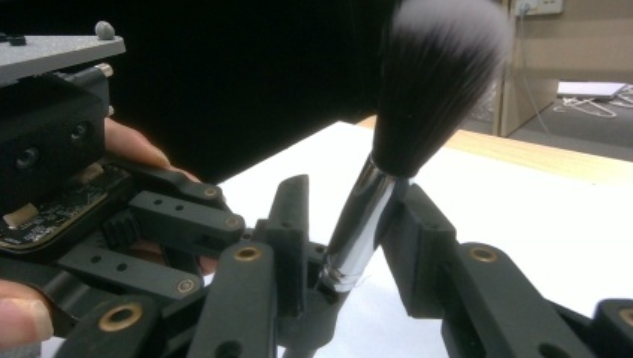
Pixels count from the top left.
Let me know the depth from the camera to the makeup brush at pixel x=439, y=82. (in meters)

0.046 m.

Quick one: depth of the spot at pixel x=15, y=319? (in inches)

2.8 in.

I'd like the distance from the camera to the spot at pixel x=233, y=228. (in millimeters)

105 mm.

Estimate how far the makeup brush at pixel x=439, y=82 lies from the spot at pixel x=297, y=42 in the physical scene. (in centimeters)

122.9 cm.

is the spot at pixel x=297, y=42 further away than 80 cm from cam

Yes.

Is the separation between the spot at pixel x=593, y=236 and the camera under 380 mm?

Yes.

